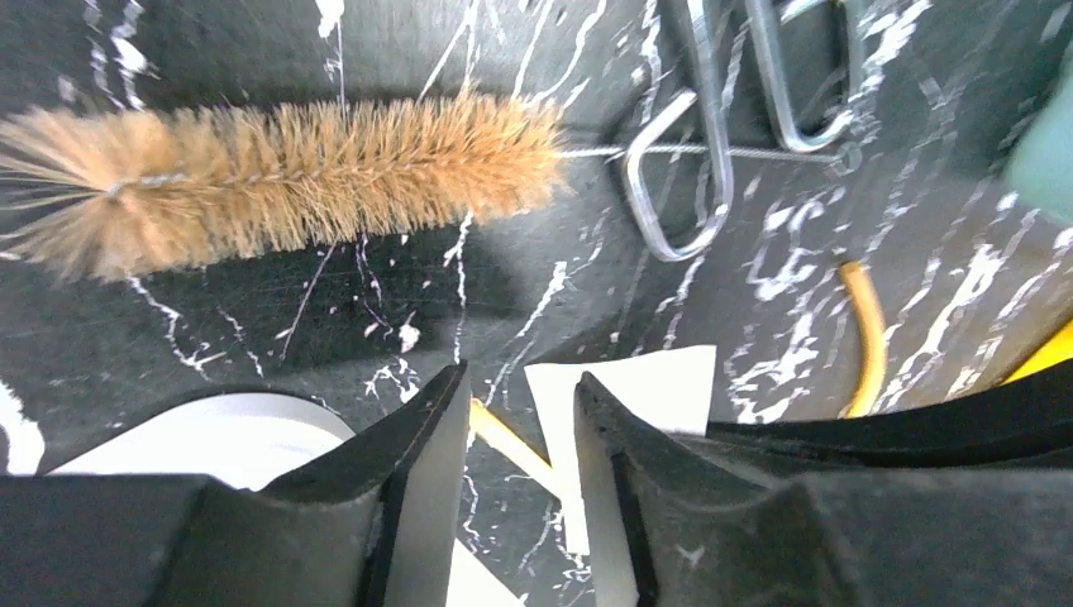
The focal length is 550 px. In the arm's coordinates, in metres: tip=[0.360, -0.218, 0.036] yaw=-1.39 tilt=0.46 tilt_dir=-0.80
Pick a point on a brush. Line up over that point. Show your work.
Brush: at (191, 189)
Where the gripper would land: (495, 334)
Gap right in the picture ~ -0.059 m
Gap up in the picture ~ 0.066 m
Picture right, in the arm's axes = (cos(yaw), sin(yaw)) = (cos(-1.39), sin(-1.39)) = (0.180, -0.984)
Picture up, in the arm's axes = (-sin(yaw), cos(yaw)) = (0.984, 0.180)
Move = gap right * picture right + gap up * picture up = -0.059 * (0.180, -0.984) + 0.066 * (0.984, 0.180) = (0.054, 0.070) m
New position = tip + move = (0.360, -0.218) + (0.054, 0.070) = (0.414, -0.148) m
Length of the move = sqrt(0.054**2 + 0.070**2) = 0.088 m
Lined up before moving (within 0.02 m)? 0.088 >= 0.02, so no
